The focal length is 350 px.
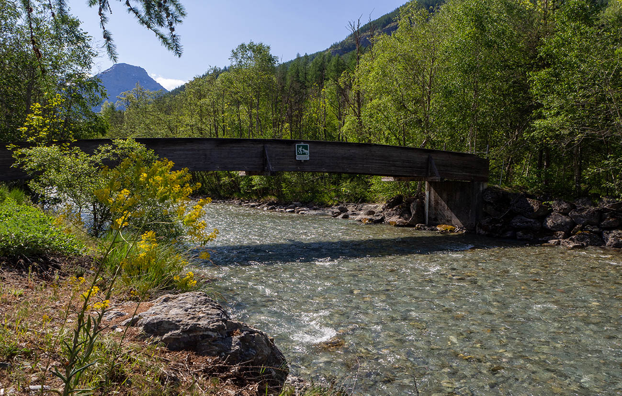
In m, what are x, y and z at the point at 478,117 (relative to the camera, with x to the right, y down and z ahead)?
(9.27, -4.49, 19.66)

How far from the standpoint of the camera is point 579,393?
4.04 meters

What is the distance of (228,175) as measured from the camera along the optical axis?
1331 inches

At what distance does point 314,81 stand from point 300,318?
62.6 m

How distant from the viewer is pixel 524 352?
493 centimetres

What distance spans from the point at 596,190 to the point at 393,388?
1866cm

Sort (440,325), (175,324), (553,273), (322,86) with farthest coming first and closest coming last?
(322,86)
(553,273)
(440,325)
(175,324)

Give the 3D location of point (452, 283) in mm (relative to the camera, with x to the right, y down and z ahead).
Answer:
(3238, 1965, 8125)

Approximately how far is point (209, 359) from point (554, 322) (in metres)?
5.85

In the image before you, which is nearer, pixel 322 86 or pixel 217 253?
pixel 217 253

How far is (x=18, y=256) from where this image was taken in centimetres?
496

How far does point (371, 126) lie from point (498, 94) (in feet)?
24.8

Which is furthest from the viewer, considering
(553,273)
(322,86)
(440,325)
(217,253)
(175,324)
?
(322,86)

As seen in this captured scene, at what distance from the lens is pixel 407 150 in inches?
673

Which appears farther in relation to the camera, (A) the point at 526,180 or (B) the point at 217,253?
(A) the point at 526,180

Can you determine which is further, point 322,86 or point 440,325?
point 322,86

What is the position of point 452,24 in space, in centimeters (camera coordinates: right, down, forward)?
(824, -1012, 2069)

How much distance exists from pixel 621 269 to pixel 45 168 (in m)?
14.8

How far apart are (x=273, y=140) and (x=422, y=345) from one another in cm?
1101

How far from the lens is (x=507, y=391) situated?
4.03m

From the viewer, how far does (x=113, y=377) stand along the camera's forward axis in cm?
249

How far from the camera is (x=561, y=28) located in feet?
54.5

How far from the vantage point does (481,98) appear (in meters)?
19.3
